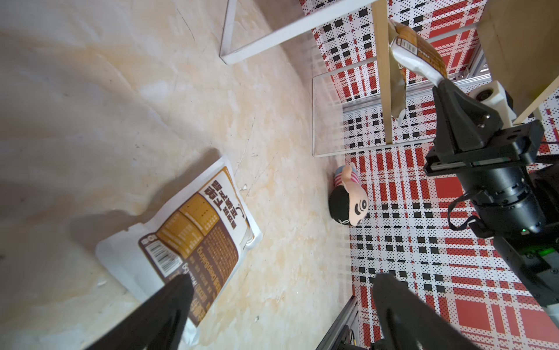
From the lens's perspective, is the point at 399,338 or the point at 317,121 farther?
the point at 317,121

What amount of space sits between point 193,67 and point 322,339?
49.5 cm

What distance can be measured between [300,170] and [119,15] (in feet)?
1.005

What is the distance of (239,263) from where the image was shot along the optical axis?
0.183m

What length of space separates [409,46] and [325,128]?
1.194 ft

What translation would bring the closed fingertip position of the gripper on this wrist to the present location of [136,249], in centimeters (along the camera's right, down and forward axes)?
(-8.3, -0.9, 1.7)

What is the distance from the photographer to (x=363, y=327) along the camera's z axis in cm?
71.2

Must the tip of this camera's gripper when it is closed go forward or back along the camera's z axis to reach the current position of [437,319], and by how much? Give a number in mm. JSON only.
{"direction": "back", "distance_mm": 31}

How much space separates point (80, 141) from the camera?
0.110m

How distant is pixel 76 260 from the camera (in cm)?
10.4

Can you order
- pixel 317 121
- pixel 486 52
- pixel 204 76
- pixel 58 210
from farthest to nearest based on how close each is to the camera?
1. pixel 317 121
2. pixel 486 52
3. pixel 204 76
4. pixel 58 210

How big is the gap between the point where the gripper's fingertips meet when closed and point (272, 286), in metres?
0.191

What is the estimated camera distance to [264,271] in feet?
0.822

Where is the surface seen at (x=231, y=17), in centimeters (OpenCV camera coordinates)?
(-6.2, -17.5, 23.5)

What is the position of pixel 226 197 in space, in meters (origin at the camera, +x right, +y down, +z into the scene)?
(-0.049, 0.021, 0.173)

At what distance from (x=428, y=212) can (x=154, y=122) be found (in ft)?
2.749

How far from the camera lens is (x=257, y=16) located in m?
0.291

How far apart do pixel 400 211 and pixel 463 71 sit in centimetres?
51.3

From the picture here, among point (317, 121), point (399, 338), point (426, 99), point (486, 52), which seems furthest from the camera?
point (426, 99)

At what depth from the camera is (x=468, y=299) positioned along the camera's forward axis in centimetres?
60.0

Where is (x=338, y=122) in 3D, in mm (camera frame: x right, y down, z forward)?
(215, -180, 755)

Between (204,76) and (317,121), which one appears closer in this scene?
(204,76)

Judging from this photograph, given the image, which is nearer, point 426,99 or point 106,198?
point 106,198

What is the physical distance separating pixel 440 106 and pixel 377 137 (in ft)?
2.084

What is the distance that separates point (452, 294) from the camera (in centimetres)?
62.0

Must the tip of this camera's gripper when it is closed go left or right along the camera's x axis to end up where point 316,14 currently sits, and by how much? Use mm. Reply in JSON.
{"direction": "right", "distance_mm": 29}

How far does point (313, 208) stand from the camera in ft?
1.412
